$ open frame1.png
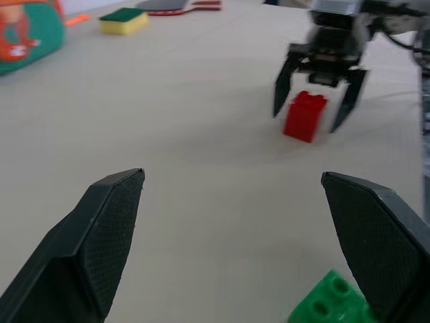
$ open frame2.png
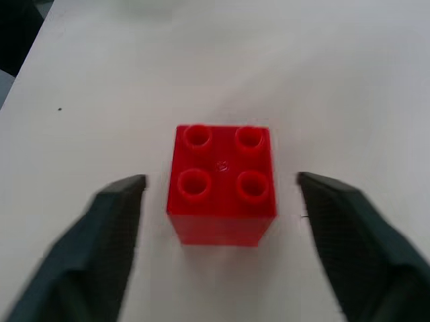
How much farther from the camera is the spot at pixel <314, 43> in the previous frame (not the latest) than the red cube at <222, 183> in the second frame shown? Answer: 6.6 inches
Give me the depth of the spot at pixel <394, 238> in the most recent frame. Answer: 2.4 inches
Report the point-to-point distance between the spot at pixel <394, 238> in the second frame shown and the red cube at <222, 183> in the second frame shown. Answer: 2.0 inches
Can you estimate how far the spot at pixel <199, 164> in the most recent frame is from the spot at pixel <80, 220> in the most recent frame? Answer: 1.7 inches
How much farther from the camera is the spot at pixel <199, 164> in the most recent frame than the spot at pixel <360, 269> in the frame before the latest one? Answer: 0.8 inches
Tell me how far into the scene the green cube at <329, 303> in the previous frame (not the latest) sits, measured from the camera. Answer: 5.2 inches
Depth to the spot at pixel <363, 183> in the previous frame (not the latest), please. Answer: 3.2 inches
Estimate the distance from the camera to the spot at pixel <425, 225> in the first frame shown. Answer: 2.5 inches
